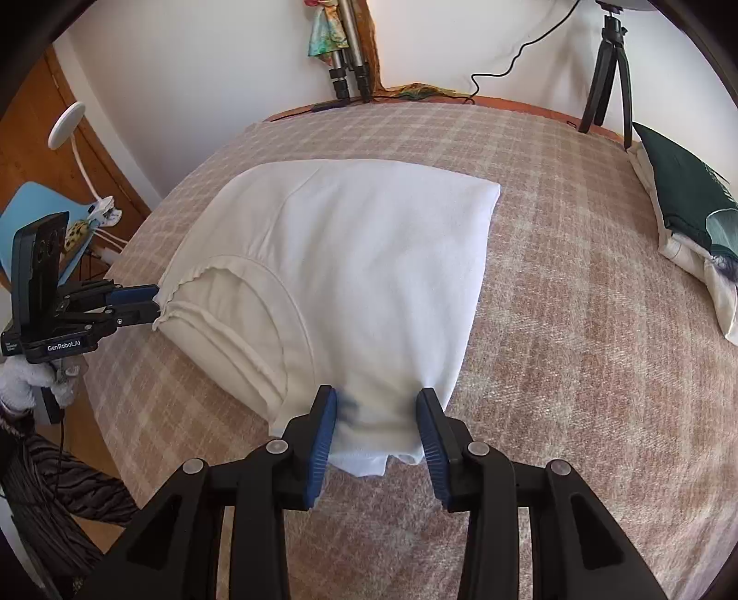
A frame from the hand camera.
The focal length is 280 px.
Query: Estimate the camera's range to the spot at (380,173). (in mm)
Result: 172 millimetres
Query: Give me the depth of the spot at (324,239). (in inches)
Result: 6.0 inches
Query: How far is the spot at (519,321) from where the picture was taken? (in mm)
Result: 135 millimetres
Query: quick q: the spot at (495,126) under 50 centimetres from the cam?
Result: Yes
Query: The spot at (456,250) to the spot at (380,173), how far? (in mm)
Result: 81 millimetres
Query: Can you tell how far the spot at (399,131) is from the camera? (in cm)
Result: 27.5 centimetres
